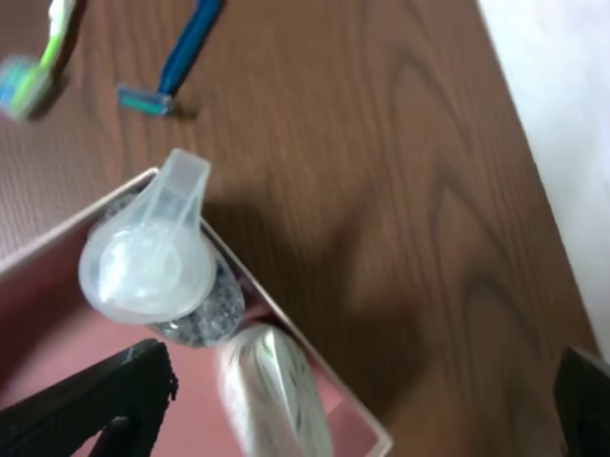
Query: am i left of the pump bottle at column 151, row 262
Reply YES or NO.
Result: NO
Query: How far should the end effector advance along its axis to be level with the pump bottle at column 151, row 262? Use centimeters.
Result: Around 7.0 cm to go.
